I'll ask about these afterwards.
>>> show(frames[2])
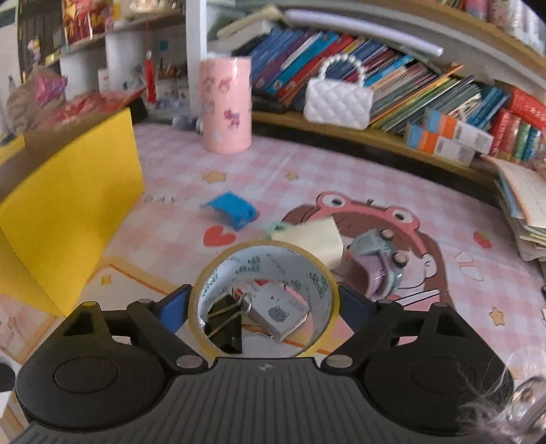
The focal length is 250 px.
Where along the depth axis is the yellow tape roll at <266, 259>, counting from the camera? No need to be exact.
Depth: 15 centimetres.

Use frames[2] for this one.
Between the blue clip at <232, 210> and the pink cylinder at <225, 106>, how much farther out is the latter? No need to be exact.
Roughly 10 centimetres.

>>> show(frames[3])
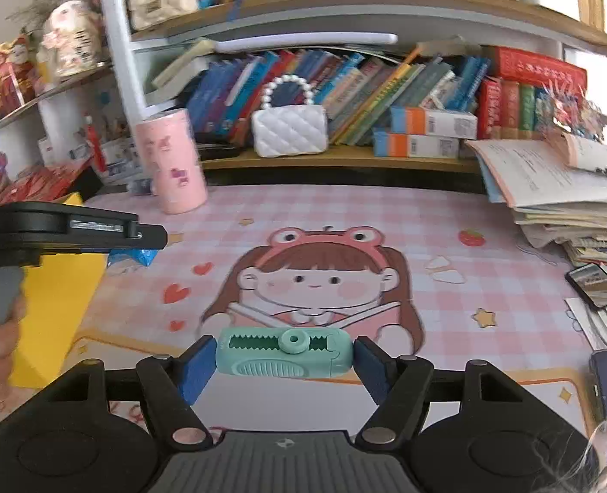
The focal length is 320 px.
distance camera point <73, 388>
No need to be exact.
Looks like 6 centimetres.

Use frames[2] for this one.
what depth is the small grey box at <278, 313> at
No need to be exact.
Approximately 18 centimetres.

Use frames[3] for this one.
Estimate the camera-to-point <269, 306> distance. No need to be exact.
The depth is 31 centimetres.

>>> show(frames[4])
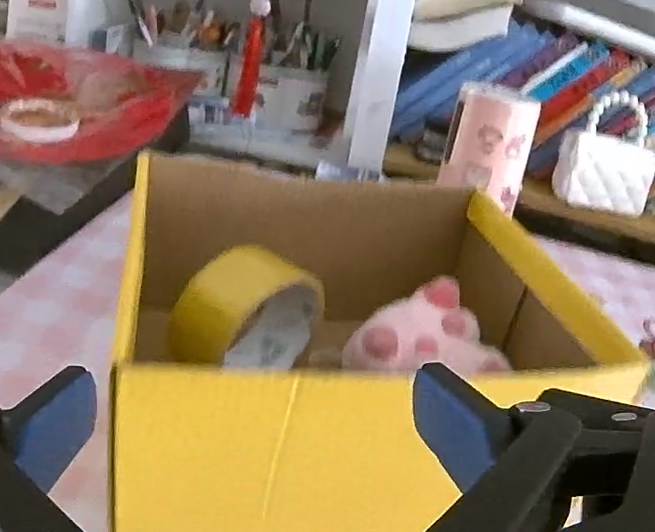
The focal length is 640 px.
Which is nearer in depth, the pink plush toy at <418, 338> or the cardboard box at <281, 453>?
The cardboard box is nearer.

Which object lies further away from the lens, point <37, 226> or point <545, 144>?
Point <545, 144>, by depth.

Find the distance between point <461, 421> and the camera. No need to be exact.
Somewhere near 12 centimetres.

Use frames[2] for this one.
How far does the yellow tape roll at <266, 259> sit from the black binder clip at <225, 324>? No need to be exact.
It comes to 6 centimetres.

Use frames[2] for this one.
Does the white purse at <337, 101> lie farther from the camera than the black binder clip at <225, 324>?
Yes.

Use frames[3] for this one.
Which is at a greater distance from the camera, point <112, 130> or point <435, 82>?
Point <112, 130> lies farther out.

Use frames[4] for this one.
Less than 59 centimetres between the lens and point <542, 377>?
Yes.

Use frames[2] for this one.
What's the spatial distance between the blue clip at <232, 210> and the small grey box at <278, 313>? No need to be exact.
Roughly 12 centimetres.

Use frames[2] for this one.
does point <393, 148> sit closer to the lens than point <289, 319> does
No.

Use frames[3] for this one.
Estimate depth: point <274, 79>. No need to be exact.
Depth: 50 centimetres.

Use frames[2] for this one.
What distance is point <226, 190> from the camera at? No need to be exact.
I'd estimate 33 centimetres.

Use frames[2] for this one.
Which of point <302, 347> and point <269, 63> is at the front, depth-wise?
Point <302, 347>.

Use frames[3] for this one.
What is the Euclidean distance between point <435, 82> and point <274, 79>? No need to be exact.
That's roughly 28 centimetres.

